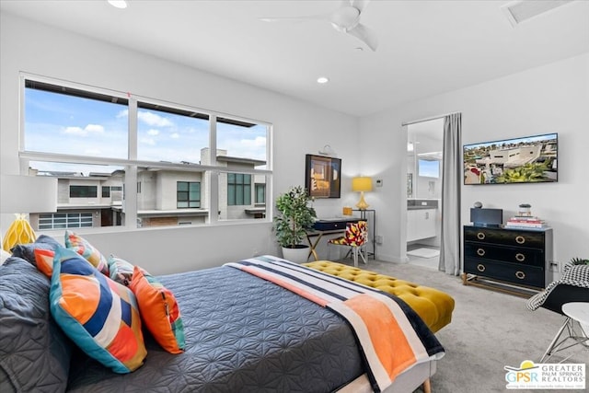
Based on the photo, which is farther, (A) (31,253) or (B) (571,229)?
(B) (571,229)

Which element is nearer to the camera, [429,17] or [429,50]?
[429,17]

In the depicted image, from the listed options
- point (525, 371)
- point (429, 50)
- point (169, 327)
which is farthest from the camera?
point (429, 50)

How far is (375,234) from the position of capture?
17.7 feet

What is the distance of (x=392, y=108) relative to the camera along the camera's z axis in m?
5.14

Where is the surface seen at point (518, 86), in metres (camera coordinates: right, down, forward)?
(2.91, -1.42, 3.71)

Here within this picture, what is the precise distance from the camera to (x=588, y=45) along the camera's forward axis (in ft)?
10.0

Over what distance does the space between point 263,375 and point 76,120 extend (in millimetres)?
3319

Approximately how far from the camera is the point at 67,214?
9.77ft

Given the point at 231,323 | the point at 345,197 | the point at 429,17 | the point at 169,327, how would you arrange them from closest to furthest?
1. the point at 169,327
2. the point at 231,323
3. the point at 429,17
4. the point at 345,197

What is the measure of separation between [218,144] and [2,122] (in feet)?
7.00

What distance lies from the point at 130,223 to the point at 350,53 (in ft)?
10.4

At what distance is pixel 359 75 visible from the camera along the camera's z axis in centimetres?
380

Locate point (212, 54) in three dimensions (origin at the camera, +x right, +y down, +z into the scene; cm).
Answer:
(-95, -163, 329)

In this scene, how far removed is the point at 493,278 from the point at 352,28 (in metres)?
3.33

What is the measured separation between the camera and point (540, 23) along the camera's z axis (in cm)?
268

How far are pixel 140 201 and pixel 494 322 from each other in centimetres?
393

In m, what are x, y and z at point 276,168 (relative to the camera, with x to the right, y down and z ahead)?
(-0.28, -0.43, 4.46)

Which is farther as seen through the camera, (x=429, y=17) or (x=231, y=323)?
(x=429, y=17)

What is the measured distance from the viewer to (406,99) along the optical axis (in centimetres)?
476

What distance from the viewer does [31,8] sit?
2.52m

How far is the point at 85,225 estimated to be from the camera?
3061 millimetres

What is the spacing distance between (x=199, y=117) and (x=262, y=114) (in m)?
0.94
